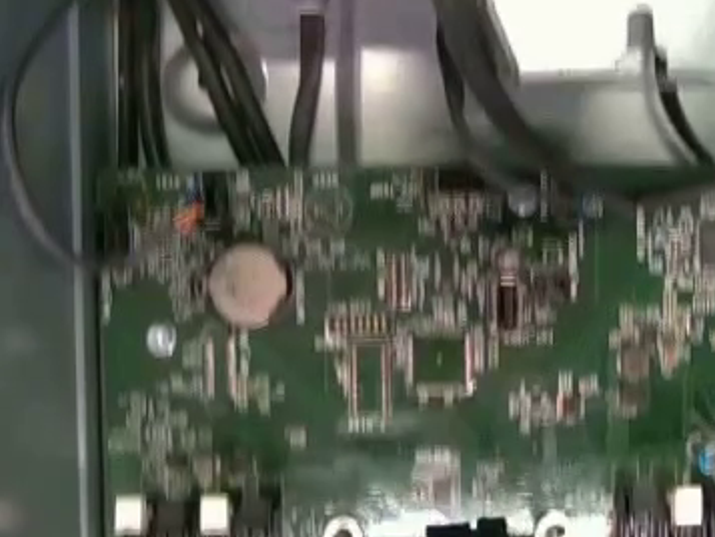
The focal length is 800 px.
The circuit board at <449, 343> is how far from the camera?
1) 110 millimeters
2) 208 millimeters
2

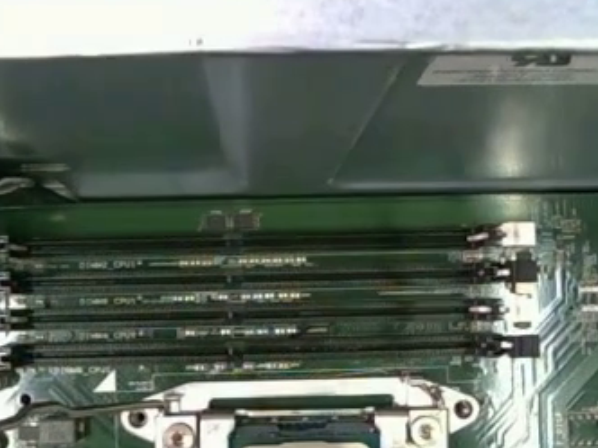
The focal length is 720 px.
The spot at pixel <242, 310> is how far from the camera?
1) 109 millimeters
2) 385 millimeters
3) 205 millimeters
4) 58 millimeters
3

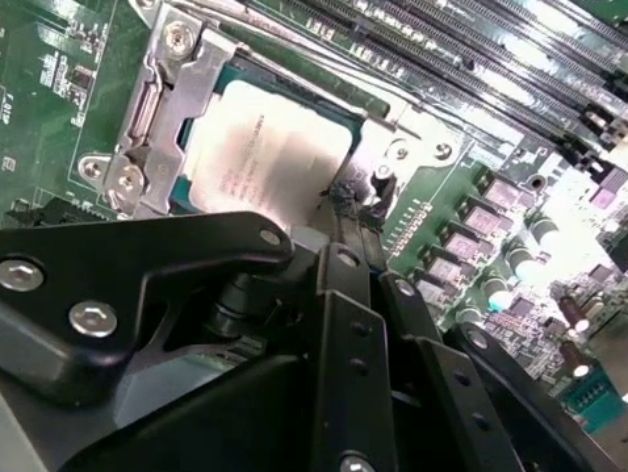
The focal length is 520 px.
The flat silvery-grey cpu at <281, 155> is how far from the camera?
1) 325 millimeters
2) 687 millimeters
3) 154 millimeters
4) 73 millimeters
3

